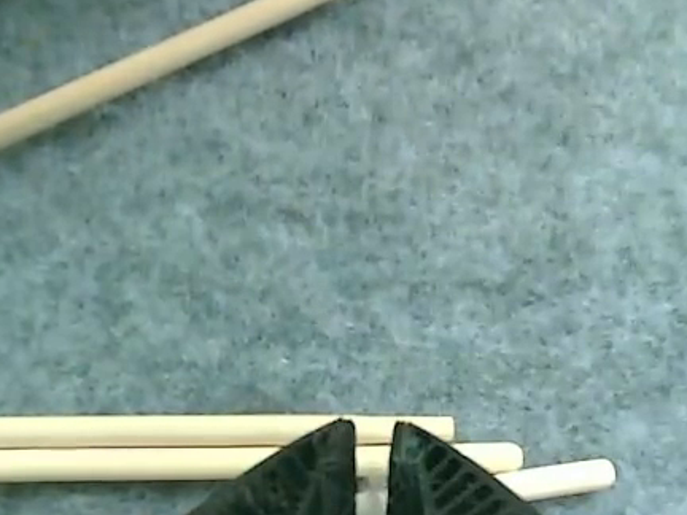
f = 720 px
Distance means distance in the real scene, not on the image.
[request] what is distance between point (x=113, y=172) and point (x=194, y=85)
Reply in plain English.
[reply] The estimated distance from point (x=194, y=85) to point (x=113, y=172) is 2.4 centimeters.
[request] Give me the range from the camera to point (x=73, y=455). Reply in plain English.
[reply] From where the picture was taken, point (x=73, y=455) is about 13.0 centimeters away.
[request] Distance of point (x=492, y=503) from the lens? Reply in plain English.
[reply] Measured from the camera, point (x=492, y=503) is 10.0 centimeters away.
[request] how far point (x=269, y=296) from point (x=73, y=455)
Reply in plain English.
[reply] The 3D distance between point (x=269, y=296) and point (x=73, y=455) comes to 4.5 centimeters.
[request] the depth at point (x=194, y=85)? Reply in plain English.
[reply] Point (x=194, y=85) appears at a camera distance of 15.1 centimeters.
